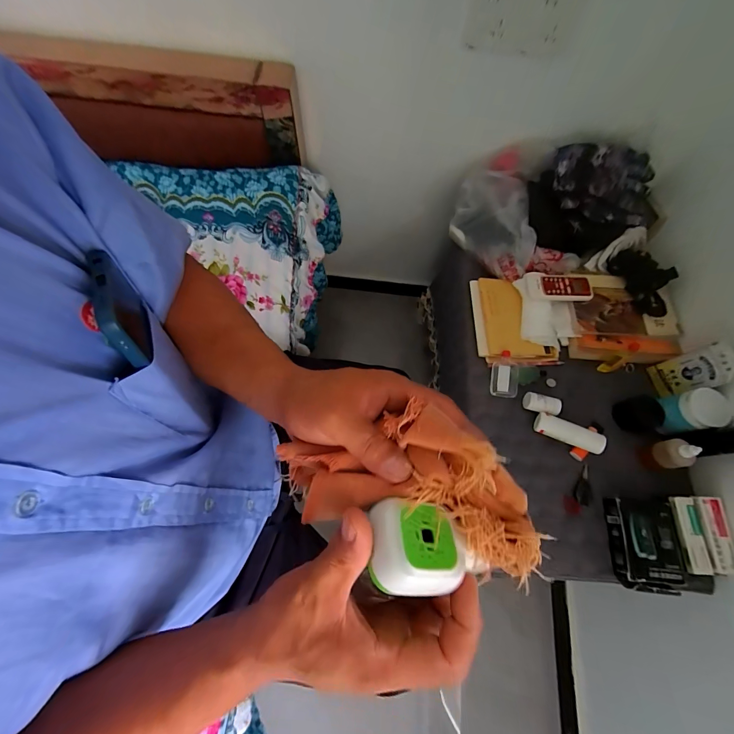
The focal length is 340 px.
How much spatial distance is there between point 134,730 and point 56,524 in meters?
0.150

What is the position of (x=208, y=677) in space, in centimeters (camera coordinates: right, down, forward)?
(-9.9, 19.3, 21.3)

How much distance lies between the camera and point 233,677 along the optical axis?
0.690ft

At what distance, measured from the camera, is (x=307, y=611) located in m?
0.197

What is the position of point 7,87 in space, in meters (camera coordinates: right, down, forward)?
(-0.182, -0.141, 0.174)

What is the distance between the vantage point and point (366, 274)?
1.235 meters

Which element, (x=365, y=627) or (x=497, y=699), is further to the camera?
(x=497, y=699)

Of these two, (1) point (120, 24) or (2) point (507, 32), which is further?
(1) point (120, 24)

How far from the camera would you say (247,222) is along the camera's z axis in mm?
739

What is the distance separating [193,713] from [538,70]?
37.49 inches

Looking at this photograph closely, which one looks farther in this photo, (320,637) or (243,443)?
(243,443)

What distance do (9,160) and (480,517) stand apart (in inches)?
12.84

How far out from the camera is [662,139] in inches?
26.78

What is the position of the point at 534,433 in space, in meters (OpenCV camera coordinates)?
(0.322, 0.127, 0.658)

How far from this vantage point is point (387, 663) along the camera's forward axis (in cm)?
18.8

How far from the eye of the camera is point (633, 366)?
2.314ft

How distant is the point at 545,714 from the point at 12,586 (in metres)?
1.400

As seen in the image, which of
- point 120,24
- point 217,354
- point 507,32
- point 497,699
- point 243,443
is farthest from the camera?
point 497,699

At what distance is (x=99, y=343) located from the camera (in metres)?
0.222

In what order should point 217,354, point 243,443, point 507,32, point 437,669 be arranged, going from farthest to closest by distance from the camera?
point 507,32, point 243,443, point 217,354, point 437,669

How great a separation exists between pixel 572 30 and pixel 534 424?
662 mm

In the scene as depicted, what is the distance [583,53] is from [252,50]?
0.574 meters

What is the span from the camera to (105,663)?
0.260 metres
